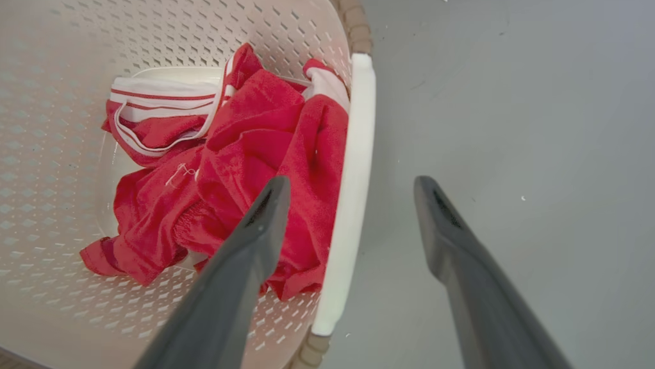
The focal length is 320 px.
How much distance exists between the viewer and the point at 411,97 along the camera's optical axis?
304 mm

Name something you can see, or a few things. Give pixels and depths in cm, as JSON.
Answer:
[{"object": "red garment", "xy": [245, 151], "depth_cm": 20.9}]

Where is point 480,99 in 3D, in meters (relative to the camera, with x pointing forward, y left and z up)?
(0.292, -0.146, 0.082)

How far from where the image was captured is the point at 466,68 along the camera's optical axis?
0.967 ft

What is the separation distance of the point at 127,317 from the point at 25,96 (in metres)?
0.217

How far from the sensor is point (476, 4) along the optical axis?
0.965 feet

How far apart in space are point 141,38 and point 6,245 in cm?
20.6

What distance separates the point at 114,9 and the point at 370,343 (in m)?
0.364

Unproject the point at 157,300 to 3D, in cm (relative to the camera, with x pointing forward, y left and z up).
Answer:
(25.5, 13.1, -8.9)

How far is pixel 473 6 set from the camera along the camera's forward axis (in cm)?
29.5

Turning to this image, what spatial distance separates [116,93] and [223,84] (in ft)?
0.517

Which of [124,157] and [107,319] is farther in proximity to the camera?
[124,157]

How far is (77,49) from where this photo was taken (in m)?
0.290

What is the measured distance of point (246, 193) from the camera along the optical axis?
0.673 feet

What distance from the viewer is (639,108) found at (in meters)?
0.268

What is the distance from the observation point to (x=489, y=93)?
29.0 cm
